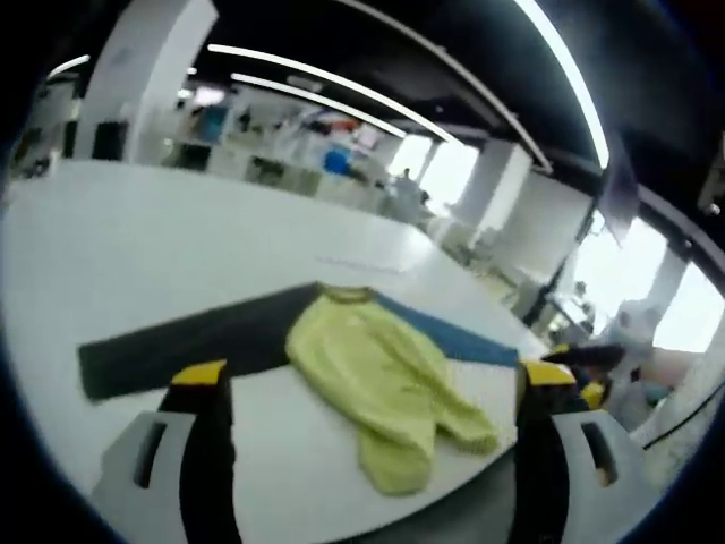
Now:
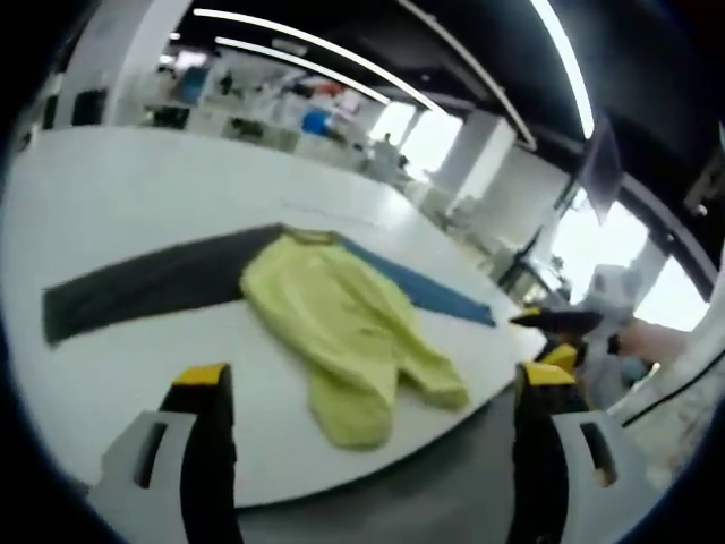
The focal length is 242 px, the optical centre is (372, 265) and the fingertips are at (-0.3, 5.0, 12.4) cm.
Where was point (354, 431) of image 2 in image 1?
[397, 480]
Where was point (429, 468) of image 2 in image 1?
[461, 508]
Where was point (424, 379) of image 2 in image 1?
[458, 429]
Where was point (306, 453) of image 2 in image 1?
[356, 501]
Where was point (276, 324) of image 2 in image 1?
[324, 389]
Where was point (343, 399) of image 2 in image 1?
[387, 453]
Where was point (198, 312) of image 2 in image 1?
[247, 378]
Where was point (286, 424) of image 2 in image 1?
[339, 478]
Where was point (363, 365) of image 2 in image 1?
[404, 422]
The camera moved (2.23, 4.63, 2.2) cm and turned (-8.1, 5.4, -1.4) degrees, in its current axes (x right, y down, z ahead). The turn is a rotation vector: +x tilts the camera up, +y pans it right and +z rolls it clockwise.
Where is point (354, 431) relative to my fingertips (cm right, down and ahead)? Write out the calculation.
Match in image 1: (397, 480)
Lens distortion: too large to triangulate
Depth by eye ~ 20.4 cm
Right of the camera ~ -1.8 cm
Down from the camera ~ 16.9 cm
From the fingertips = (right, down, depth) - fingertips = (-1.8, 16.9, 20.4) - (-0.3, 5.0, 12.4) = (-1.5, 11.9, 8.0) cm
Would closing now pinch that exact spot? no
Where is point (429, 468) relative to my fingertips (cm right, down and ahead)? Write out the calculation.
Match in image 1: (461, 508)
Lens distortion: too large to triangulate
Depth by eye ~ 19.6 cm
Right of the camera ~ 6.6 cm
Down from the camera ~ 23.0 cm
From the fingertips = (right, down, depth) - fingertips = (6.6, 23.0, 19.6) - (-0.3, 5.0, 12.4) = (6.9, 18.0, 7.2) cm
Would closing now pinch that exact spot? no
